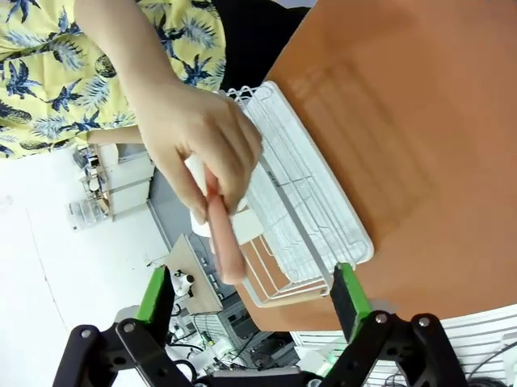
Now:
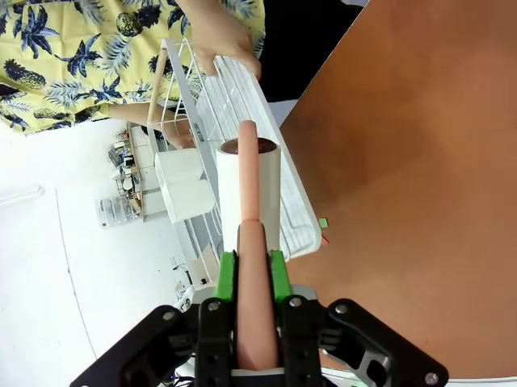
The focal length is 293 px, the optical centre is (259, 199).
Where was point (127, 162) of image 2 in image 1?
[92, 162]
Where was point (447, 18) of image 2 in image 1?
[385, 13]
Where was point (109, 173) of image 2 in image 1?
[75, 176]
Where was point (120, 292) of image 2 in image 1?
[98, 294]
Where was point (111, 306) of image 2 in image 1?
[91, 309]
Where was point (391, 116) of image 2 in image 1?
[340, 99]
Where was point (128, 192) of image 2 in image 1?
[95, 192]
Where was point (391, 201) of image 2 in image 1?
[346, 170]
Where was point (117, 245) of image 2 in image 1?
[89, 247]
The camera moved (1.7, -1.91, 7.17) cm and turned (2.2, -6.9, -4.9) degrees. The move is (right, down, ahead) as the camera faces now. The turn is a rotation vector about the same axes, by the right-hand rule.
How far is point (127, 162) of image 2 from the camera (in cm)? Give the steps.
In image 1: (92, 162)
Lens distortion: too large to triangulate
Depth ~ 395.4 cm
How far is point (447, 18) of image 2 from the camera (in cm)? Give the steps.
In image 1: (385, 13)
Lens distortion: too large to triangulate
Depth ~ 25.7 cm
